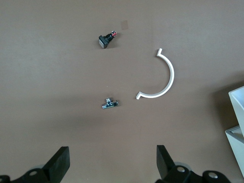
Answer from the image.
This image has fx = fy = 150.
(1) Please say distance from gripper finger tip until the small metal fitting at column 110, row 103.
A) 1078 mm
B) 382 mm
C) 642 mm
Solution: B
